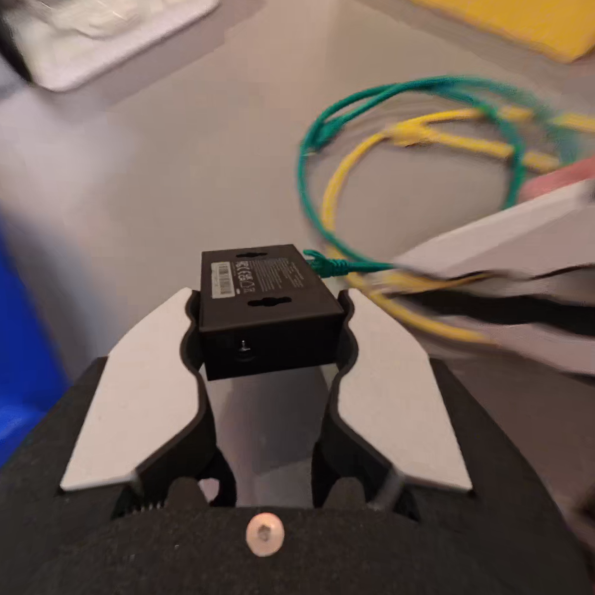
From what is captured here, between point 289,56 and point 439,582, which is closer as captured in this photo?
point 439,582

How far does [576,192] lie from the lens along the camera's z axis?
0.097 meters

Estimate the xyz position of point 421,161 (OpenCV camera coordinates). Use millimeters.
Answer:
(92, -102, 256)

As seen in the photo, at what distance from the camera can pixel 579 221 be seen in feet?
0.313

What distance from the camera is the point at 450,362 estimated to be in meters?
0.188

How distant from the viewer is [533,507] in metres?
0.058

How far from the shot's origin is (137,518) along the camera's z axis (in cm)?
4.6

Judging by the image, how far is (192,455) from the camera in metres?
0.066

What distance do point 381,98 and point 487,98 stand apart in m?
0.085

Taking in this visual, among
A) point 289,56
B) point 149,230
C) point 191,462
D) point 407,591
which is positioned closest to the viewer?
point 407,591

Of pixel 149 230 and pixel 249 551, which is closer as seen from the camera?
pixel 249 551

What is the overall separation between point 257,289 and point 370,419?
7.3 centimetres

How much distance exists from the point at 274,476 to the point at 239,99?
32.1 centimetres

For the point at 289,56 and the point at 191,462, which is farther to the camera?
the point at 289,56

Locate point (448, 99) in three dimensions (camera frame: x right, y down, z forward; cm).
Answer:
(12.1, -16.1, 28.2)

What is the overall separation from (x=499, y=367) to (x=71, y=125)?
16.80 inches

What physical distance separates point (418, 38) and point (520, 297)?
0.309 meters

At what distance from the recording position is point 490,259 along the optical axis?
0.113 metres

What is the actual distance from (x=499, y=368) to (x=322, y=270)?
11.4 cm

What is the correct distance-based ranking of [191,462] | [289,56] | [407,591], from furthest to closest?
[289,56]
[191,462]
[407,591]

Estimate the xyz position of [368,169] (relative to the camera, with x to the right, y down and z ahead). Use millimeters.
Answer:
(53, -98, 256)

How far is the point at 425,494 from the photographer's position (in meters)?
0.058

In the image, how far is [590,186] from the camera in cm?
9.4
